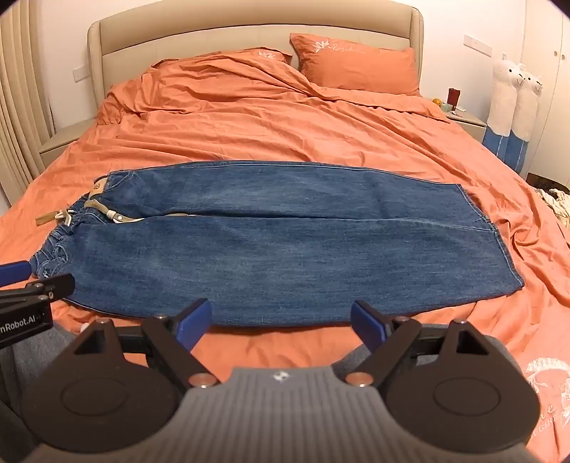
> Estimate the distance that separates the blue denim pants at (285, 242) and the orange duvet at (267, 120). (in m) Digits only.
0.494
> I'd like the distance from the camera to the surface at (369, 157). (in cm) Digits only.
60.2
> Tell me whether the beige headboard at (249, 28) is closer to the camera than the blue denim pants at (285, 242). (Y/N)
N
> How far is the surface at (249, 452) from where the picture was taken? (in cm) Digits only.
3.5
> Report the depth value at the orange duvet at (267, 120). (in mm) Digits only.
746
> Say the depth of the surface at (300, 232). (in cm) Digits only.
42.1
